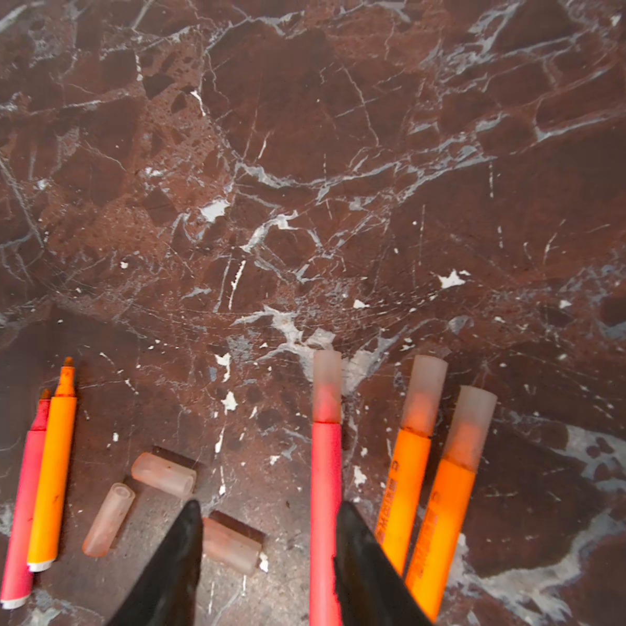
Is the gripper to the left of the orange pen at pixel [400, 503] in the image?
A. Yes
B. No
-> A.
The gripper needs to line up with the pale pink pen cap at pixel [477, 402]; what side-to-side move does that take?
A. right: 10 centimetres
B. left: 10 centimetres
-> A.
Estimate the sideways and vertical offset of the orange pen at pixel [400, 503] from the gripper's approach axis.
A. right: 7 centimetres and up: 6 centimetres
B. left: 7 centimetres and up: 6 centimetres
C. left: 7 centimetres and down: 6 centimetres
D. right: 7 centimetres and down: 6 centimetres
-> D.
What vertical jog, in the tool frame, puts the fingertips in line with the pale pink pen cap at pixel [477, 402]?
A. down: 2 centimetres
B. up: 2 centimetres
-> A.
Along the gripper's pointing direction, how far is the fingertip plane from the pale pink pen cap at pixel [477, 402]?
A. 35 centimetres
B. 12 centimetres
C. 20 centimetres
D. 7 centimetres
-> D.
